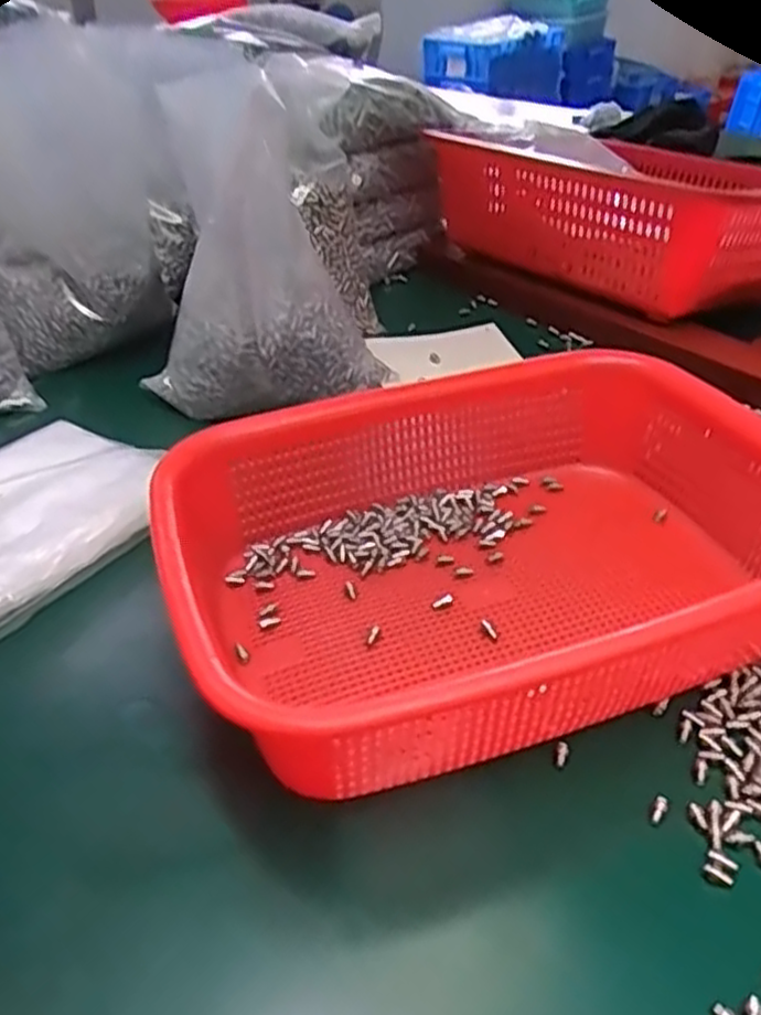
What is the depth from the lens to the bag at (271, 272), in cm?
50.2
